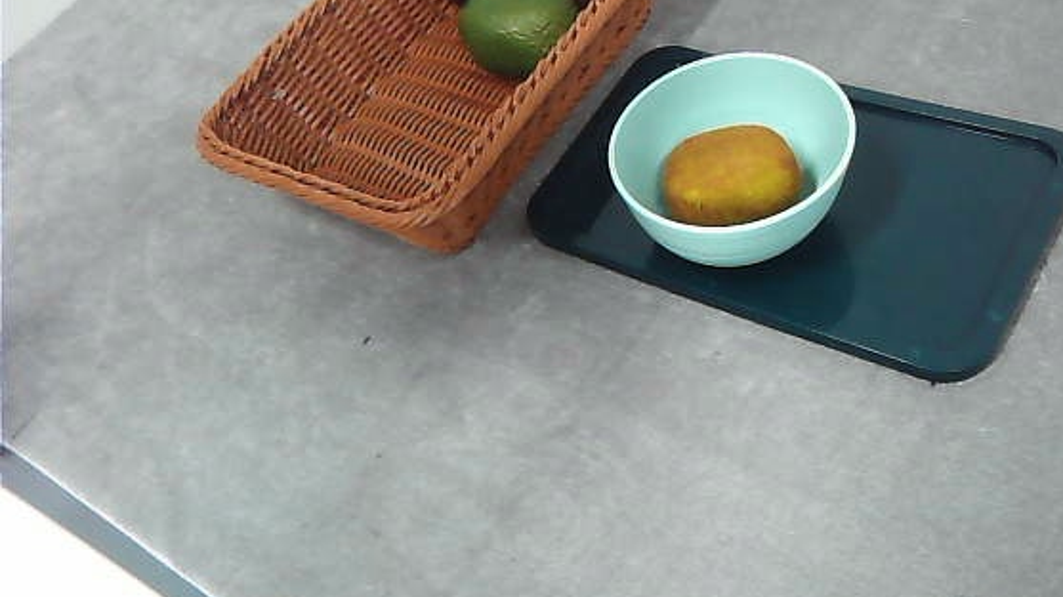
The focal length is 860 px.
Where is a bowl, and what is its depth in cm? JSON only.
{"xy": [777, 92], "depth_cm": 45.5}
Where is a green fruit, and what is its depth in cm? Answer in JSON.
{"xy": [510, 21], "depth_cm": 50.6}
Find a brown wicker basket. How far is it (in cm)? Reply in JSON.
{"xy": [367, 113], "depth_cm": 56.0}
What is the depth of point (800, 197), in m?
0.45
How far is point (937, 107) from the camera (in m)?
0.47
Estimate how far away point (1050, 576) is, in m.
0.35
